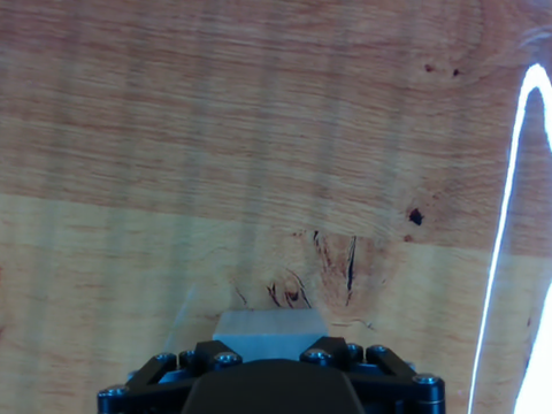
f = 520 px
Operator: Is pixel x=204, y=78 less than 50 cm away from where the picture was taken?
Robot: Yes.
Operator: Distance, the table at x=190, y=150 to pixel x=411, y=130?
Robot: About 13.7 cm.
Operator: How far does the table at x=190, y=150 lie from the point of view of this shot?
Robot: About 31.8 cm.
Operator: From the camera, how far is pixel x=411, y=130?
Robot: About 32.2 cm.
